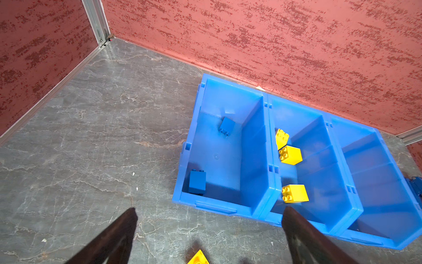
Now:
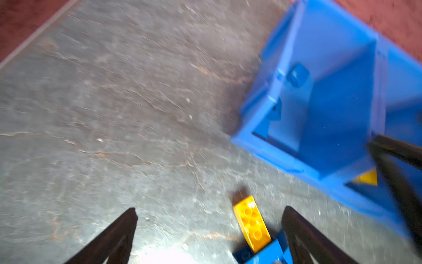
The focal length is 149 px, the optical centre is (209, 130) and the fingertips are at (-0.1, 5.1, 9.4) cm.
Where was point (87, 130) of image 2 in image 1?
[30, 234]
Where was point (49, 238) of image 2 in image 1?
out of view
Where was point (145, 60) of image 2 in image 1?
[91, 150]
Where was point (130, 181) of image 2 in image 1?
out of view
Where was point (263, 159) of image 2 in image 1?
[205, 209]
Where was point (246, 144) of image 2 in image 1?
[182, 202]
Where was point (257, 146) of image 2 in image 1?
[192, 201]
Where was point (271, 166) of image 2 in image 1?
[219, 212]
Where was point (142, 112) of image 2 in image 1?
[89, 199]
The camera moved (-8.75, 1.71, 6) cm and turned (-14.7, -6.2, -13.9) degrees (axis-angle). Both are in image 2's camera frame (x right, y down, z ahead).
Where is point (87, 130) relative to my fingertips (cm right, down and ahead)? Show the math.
Match in image 1: (30, 234)
Lens distortion: small
With the camera's turn undone = (30, 234) rotated by (14.7, 6.2, 13.9) degrees = (67, 144)
Disparity in x = 67 - 87 = -20 px
Pixels from centre = 67 - 209 = -142 px
Depth = (focal length * move right - pixels from centre * move ahead) / disparity = (149 * (-8.75) - (-142) * 6) / (-20) = (-1303.75 - (-852)) / (-20) = -451.75 / (-20) = 22.6 cm
Right of the camera ≈ -18.7 cm
Down from the camera ≈ -0.1 cm
Offset = (right, down, depth) - fingertips = (-18.7, -0.1, 22.6) - (-0.1, 5.1, 9.4) = (-18.6, -5.2, 13.2) cm
Between the fingers? no
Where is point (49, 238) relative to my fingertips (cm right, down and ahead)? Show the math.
Match in image 1: out of view, so can't triangulate
Depth ≈ 18.1 cm
Right of the camera ≈ -19.6 cm
Down from the camera ≈ 12.3 cm
Offset = (right, down, depth) - fingertips = (-19.6, 12.3, 18.1) - (-0.1, 5.1, 9.4) = (-19.5, 7.2, 8.7) cm
Between the fingers? no
